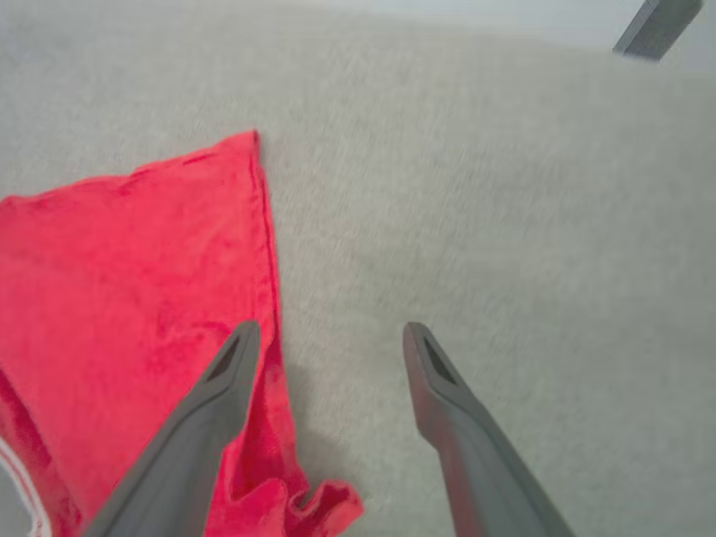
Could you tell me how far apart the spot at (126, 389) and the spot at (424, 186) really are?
Approximately 22.8 centimetres.
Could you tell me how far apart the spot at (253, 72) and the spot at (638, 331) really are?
Approximately 31.1 centimetres.
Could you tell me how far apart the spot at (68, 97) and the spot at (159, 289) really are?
Approximately 19.7 centimetres.
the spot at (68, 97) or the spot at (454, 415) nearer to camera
I'd say the spot at (454, 415).
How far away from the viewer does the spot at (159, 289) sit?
Its depth is about 23.6 centimetres.
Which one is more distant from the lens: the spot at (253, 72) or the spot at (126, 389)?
That's the spot at (253, 72).
